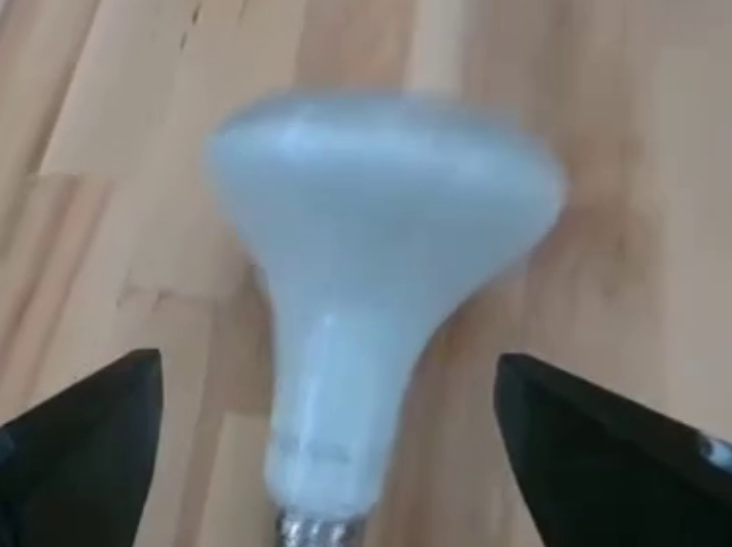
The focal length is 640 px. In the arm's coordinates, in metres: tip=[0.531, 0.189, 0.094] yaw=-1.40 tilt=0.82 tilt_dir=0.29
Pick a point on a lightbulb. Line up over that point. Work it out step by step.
Lightbulb: at (389, 197)
Spot straight below the gripper: (342, 415)
Error right in the image ≈ 0.013 m
Error up in the image ≈ 0.038 m
Image right, in the arm's axes = (cos(yaw), sin(yaw)) = (cos(-1.40), sin(-1.40)) = (0.170, -0.985)
Image up, in the arm's axes = (-sin(yaw), cos(yaw)) = (0.985, 0.170)
Move = error right · image right + error up · image up = 0.013 · (0.170, -0.985) + 0.038 · (0.985, 0.170) = (0.040, -0.006) m
New position = tip + move = (0.531, 0.189) + (0.040, -0.006) = (0.571, 0.183) m
Length of the move = √(0.040² + (-0.006)²) = 0.040 m
Lined up before moving (within 0.02 m)? 0.040 ≥ 0.02, so no
